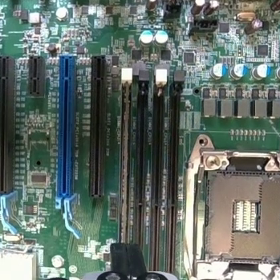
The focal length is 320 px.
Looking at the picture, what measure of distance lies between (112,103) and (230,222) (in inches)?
4.24

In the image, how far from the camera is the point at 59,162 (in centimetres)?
20.0

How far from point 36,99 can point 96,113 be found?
0.04 metres

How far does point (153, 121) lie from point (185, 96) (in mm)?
27

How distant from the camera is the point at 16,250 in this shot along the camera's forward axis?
20.3cm

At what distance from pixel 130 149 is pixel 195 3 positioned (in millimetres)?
99

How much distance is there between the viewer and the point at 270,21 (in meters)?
0.21

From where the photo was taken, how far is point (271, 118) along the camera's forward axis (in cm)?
21.2

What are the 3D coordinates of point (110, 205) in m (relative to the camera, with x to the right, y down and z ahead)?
(-0.020, 0.043, 0.209)

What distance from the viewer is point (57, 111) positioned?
0.674 feet

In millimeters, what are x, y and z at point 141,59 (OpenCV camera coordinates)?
(1, -53, 207)

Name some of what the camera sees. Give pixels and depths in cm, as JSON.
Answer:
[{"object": "silver-framed processor socket", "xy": [245, 213], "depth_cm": 21.2}]

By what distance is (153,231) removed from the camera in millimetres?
209

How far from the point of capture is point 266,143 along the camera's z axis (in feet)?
0.69

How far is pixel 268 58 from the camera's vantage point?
0.690 ft
